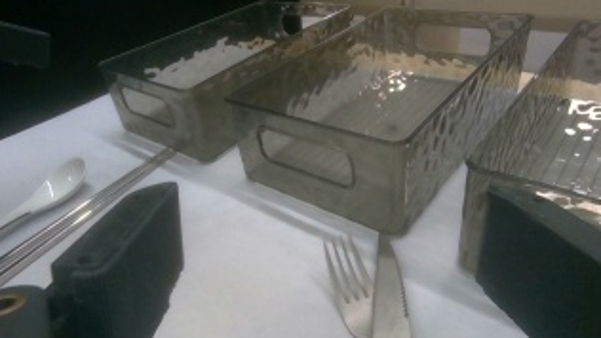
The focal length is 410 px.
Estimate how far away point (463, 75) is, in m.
0.45
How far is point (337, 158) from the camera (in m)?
0.33
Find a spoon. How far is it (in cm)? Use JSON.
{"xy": [59, 187], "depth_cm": 39.2}
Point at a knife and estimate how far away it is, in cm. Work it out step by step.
Position in the image: (392, 321)
Edge pixels: (372, 319), (408, 321)
Apparent size = √((408 - 372)² + (321 - 319)²) = 36 px
Real size ≈ 1.9 cm
Depth = focal length × real size / apparent size = 410 × 1.9 / 36 = 21.6 cm
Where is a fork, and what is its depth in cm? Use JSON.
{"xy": [352, 283], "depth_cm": 25.4}
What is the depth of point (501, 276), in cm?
8.2
